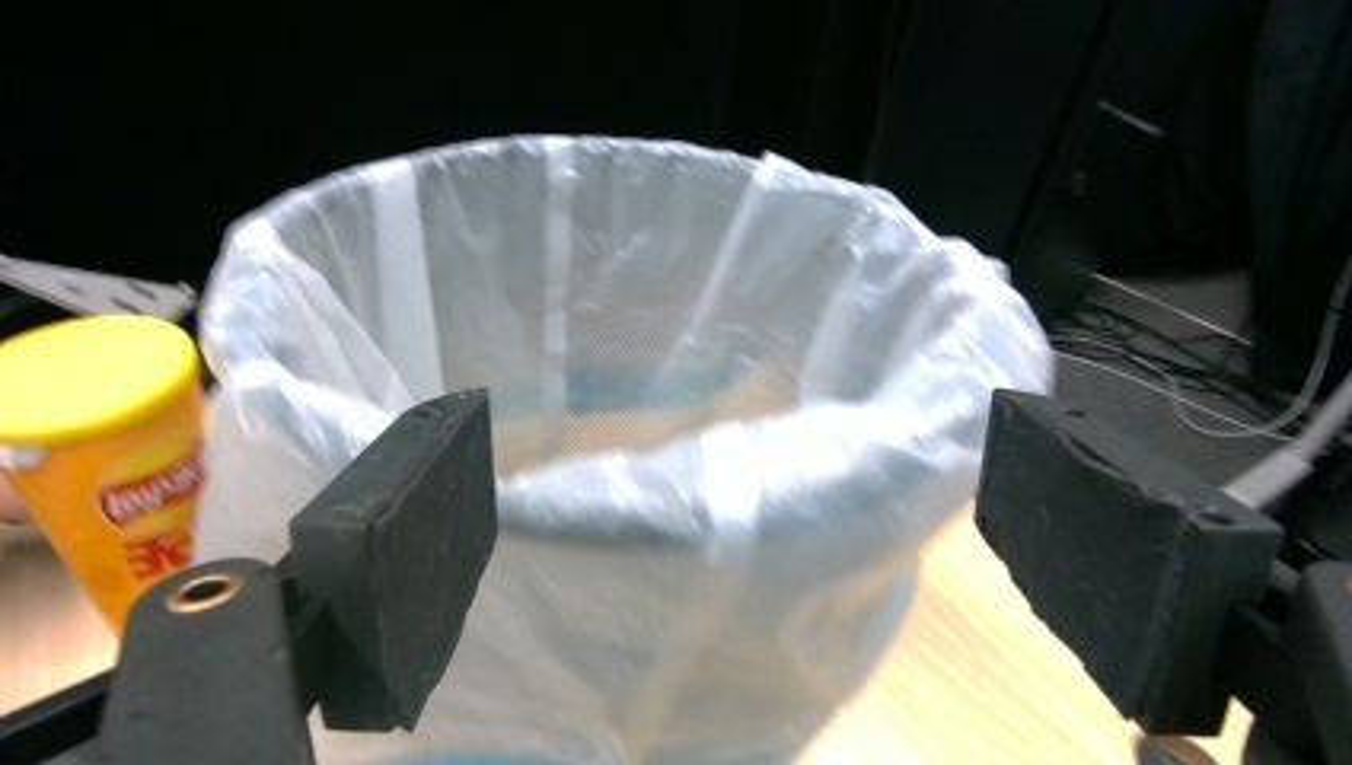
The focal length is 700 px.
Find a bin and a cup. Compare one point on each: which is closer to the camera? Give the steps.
Bin: pixel (738, 345), depth ≈ 34.4 cm
Cup: pixel (100, 380), depth ≈ 24.8 cm
Depths: 24.8 < 34.4
Answer: cup
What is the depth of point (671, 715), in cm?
18.4
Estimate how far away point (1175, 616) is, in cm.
6.6
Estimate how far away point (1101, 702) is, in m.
0.413
